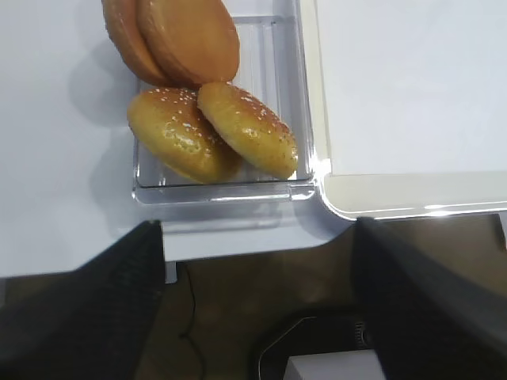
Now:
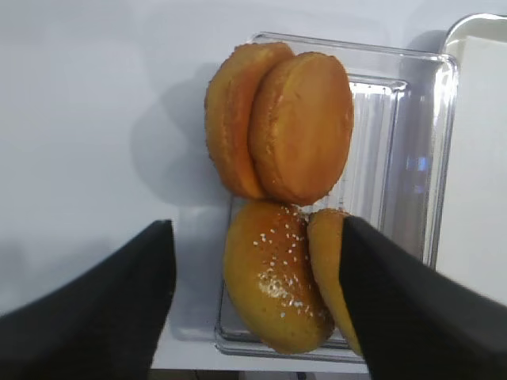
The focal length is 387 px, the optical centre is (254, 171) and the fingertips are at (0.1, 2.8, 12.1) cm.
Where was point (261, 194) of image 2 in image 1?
[160, 74]
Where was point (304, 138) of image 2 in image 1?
[184, 23]
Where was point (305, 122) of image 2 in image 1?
[182, 11]
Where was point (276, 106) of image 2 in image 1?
out of view
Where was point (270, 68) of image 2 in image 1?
out of view
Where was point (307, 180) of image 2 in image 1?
[196, 62]
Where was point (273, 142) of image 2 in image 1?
[152, 14]
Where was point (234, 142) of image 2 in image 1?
[123, 16]
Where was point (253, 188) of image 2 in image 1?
[150, 64]
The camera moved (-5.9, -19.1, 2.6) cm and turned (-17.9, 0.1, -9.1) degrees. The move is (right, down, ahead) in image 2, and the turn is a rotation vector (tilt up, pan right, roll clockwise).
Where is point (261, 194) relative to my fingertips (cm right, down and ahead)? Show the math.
Match in image 1: (160, 74)
Lens distortion: small
Without the rotation = (160, 74) rotated by (17.9, -0.1, 9.1) degrees = (175, -87)
Parallax in y = -87 − 194 = -281 px
Pixels from centre = -87 − 171 = -258 px
Depth = (focal length × move down − pixels from centre × move ahead) / parallax = (387 × (-19.1) − (-258) × 2.6) / (-281) = (-7391.7 − (-670.8)) / (-281) = -6720.9 / (-281) = 23.9 cm
Right of the camera = (x − centre x) × depth / focal length = (261 − 254) × 23.9 / 387 = 0.4 cm
Down from the camera = (y − centre y) × depth / focal length = (194 − 171) × 23.9 / 387 = 1.4 cm
Offset = (right, down, depth) − fingertips = (0.4, 1.4, 23.9) − (0.1, 2.8, 12.1) = (0.3, -1.4, 11.8) cm
Between the fingers? no
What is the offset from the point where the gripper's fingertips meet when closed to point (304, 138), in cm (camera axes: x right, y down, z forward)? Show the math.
Match in image 1: (184, 23)
Lens distortion: small
Without the rotation = (184, 23) rotated by (17.9, -0.1, 9.1) degrees = (209, -152)
Parallax in y = -152 − 138 = -290 px
Pixels from centre = -152 − 171 = -323 px
Depth = (focal length × move down − pixels from centre × move ahead) / parallax = (387 × (-19.1) − (-323) × 2.6) / (-290) = (-7391.7 − (-839.8)) / (-290) = -6551.9 / (-290) = 22.6 cm
Right of the camera = (x − centre x) × depth / focal length = (304 − 254) × 22.6 / 387 = 2.9 cm
Down from the camera = (y − centre y) × depth / focal length = (138 − 171) × 22.6 / 387 = -1.9 cm
Offset = (right, down, depth) − fingertips = (2.9, -1.9, 22.6) − (0.1, 2.8, 12.1) = (2.8, -4.7, 10.5) cm
Between the fingers? no
